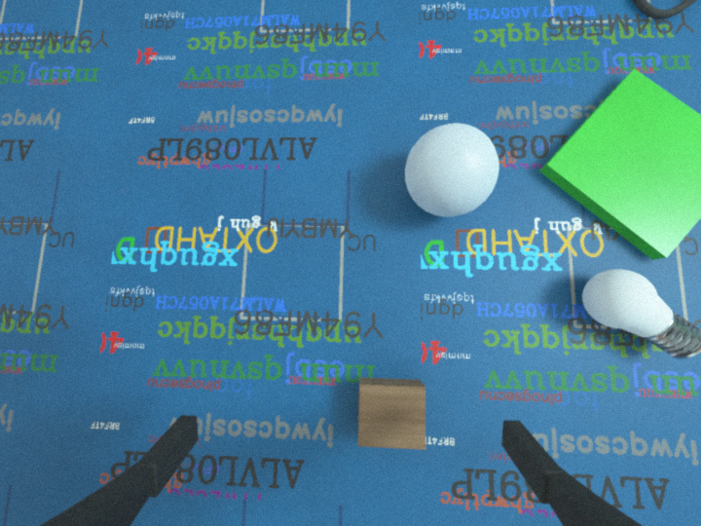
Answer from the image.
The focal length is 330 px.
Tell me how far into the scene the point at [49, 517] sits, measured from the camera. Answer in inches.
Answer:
The point at [49, 517] sits about 6.6 in away.
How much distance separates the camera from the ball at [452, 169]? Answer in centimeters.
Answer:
That's 13.9 cm.
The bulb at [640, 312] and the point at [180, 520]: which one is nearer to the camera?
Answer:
The bulb at [640, 312] is closest.
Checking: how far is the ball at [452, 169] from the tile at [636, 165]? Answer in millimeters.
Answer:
Just about 106 mm.
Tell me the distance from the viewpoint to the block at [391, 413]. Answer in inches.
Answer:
About 5.9 in from the camera.
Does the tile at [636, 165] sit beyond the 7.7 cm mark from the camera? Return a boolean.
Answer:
True
